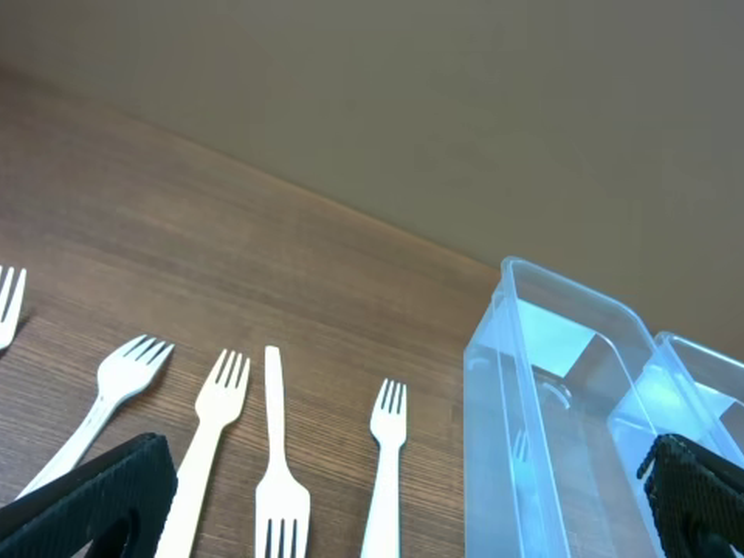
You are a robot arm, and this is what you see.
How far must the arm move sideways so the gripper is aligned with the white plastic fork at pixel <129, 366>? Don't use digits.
Left: sixteen centimetres.

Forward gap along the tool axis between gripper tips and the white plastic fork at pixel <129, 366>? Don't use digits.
Sixteen centimetres.

